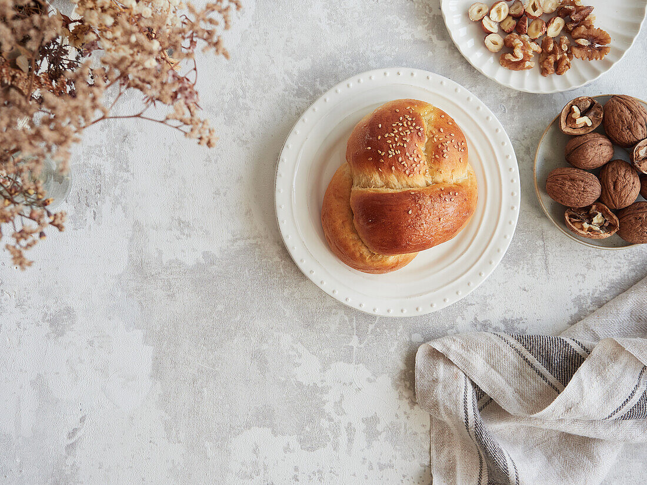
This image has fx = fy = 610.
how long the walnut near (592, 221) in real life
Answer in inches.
1.7 in.
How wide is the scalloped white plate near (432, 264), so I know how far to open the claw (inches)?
7.7 in.
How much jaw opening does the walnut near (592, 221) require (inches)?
1.1 in.
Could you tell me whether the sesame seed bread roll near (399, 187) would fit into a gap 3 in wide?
No.
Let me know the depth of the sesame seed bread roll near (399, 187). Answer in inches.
17.1 in.
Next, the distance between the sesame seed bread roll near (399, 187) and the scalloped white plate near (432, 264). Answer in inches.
3.4 in.
